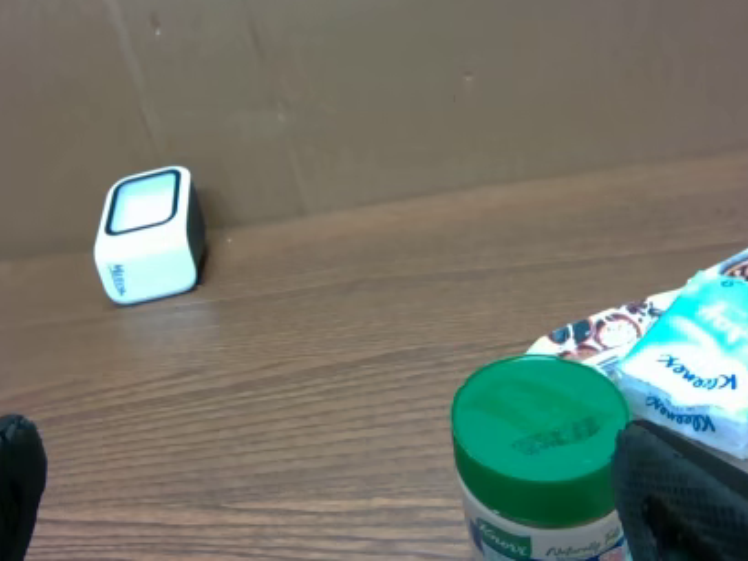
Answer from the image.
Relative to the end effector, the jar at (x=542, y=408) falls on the right.
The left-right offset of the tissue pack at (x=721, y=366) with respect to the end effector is 6 inches right.
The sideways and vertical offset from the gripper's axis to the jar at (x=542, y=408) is 3 inches right and 3 inches down.
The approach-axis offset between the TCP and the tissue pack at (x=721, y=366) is 4 inches.
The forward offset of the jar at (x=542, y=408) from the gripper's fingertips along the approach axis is 4 inches.
